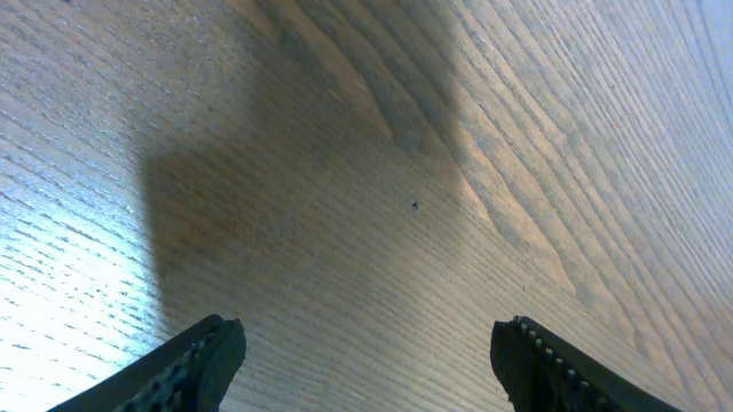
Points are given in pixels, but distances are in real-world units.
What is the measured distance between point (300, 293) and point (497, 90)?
13.6 centimetres

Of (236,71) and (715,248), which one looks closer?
(236,71)

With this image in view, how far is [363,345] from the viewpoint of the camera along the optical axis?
167mm

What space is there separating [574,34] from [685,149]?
0.476ft

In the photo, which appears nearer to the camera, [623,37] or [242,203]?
[242,203]

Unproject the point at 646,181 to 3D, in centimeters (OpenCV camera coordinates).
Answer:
(19.1, -1.7, 25.3)

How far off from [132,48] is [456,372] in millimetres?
198

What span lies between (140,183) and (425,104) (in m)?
0.118

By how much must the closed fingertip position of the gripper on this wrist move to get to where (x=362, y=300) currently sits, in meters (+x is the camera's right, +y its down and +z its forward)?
(-0.002, 0.008, 0.069)

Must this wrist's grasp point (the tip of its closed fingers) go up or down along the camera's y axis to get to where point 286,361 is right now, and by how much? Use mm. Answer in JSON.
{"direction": "down", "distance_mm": 30}

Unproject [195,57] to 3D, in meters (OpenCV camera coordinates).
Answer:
(-0.059, -0.051, 0.126)

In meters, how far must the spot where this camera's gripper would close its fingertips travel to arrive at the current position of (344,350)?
0.075

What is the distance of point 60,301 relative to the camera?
11.7 cm

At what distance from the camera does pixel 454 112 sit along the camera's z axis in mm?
176

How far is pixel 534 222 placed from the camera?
20.7cm

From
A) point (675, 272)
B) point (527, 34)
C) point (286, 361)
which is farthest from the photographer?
point (675, 272)

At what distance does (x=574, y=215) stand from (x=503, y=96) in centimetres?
8.9

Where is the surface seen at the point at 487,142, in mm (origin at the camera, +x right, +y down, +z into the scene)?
(59, -32, 187)

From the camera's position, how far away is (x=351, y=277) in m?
0.161

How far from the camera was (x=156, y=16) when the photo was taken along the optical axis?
120 mm

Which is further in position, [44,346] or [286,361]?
[286,361]

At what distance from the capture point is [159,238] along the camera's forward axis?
0.127 meters

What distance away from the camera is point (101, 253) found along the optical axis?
12.0cm

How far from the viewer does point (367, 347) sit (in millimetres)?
168

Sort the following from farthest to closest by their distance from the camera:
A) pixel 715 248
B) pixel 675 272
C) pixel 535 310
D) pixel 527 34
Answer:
pixel 715 248 → pixel 675 272 → pixel 535 310 → pixel 527 34

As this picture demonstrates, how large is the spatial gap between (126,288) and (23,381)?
0.125ft

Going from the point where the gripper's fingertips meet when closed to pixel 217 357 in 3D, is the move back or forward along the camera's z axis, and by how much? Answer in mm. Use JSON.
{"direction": "back", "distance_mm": 17}
